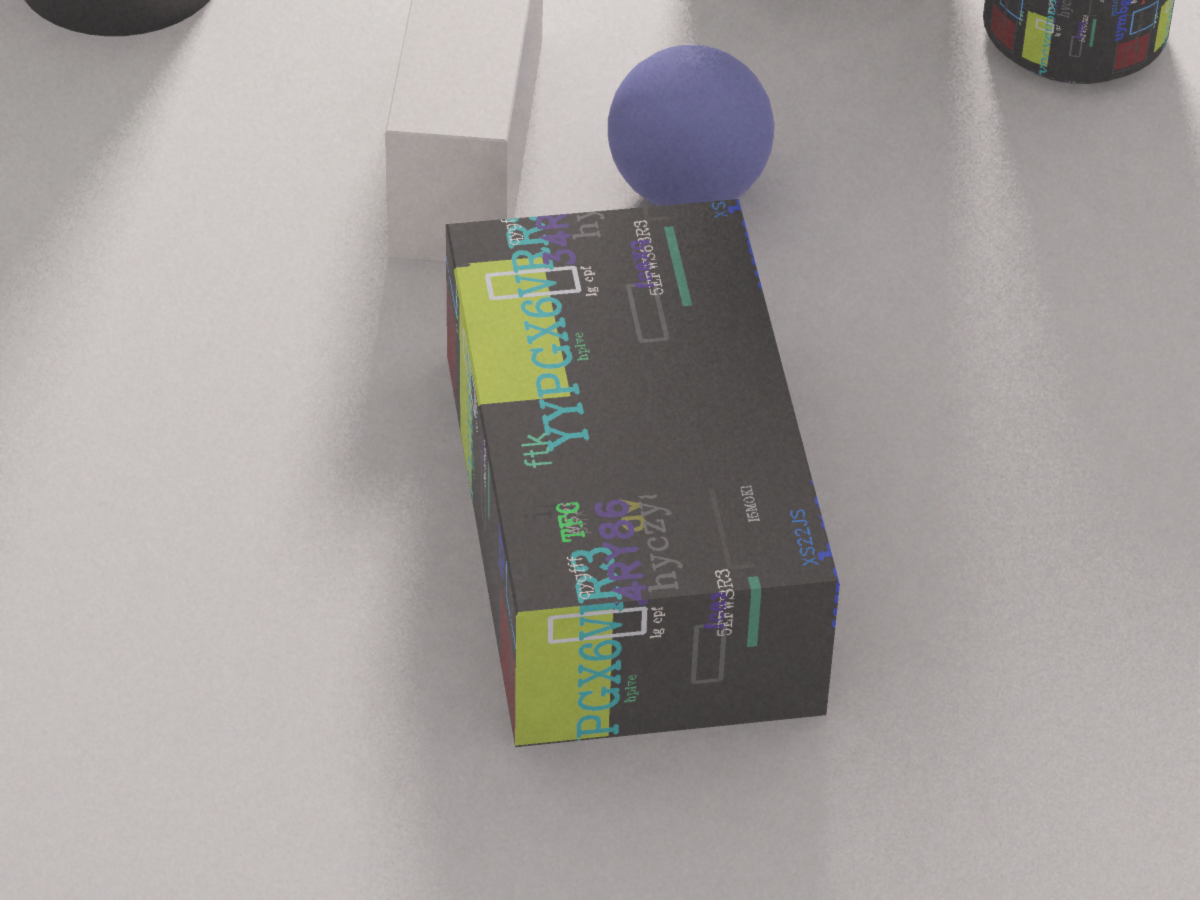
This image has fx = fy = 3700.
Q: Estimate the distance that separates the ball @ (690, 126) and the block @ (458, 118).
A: ~0.08 m
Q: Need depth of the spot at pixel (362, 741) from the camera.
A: ~1.10 m
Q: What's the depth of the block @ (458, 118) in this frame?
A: ~1.21 m
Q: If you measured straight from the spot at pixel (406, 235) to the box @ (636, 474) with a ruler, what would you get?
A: ~0.18 m
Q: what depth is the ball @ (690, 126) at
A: ~1.23 m
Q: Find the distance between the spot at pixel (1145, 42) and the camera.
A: ~1.31 m
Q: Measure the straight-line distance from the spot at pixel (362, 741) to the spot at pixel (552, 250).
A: ~0.17 m
